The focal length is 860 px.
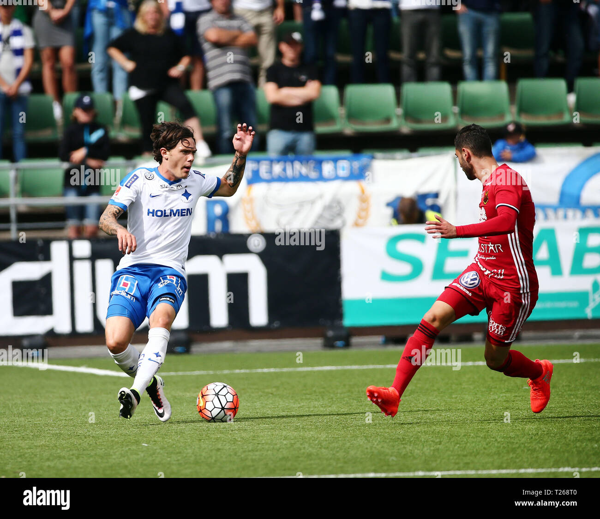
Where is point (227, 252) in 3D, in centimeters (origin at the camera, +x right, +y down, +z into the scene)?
(-100, -9, 1184)

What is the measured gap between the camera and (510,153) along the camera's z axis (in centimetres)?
1288

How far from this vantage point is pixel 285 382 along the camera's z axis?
8.92 metres

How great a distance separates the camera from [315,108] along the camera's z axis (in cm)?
1546

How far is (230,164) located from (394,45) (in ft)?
20.5

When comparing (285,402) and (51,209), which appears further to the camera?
(51,209)

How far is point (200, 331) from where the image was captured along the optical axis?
11.8 meters

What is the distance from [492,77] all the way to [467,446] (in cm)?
1145

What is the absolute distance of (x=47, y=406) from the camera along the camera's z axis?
775 centimetres

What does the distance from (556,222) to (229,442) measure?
24.8 ft

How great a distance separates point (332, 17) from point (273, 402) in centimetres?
973

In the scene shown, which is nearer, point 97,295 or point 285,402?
point 285,402

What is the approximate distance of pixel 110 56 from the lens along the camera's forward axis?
15.3 m

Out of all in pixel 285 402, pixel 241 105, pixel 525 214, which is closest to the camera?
pixel 525 214

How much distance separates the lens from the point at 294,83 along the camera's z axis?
43.9 ft

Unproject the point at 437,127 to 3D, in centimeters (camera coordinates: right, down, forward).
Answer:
(249, -239, 1550)

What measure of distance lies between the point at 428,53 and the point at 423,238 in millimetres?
5023

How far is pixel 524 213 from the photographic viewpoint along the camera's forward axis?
20.8 ft

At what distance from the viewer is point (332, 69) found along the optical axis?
16.0 meters

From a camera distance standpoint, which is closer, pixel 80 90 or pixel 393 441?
pixel 393 441

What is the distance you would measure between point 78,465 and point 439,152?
9.24m

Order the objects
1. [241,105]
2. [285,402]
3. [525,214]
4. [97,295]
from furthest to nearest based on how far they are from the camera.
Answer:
[241,105] → [97,295] → [285,402] → [525,214]

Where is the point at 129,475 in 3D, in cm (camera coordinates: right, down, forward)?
(-98, 123, 488)
